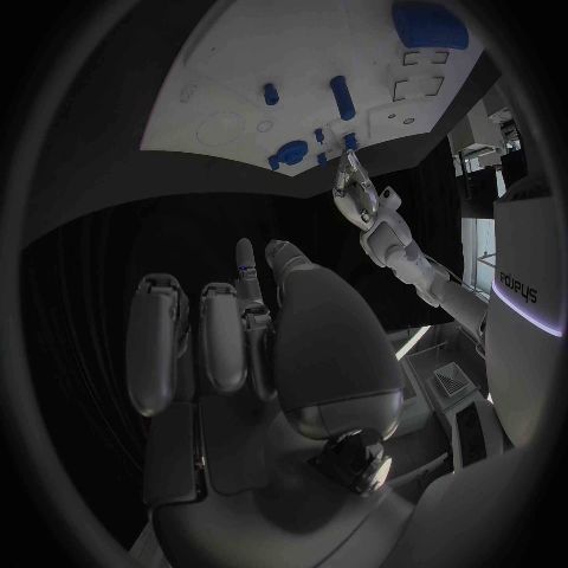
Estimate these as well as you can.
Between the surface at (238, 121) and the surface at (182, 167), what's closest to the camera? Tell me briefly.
The surface at (238, 121) is nearer the lens.
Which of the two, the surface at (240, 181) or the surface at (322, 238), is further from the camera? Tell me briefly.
The surface at (322, 238) lies farther out.
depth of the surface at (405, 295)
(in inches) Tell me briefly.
That's 42.1 inches.
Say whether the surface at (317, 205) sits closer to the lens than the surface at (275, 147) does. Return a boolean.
false
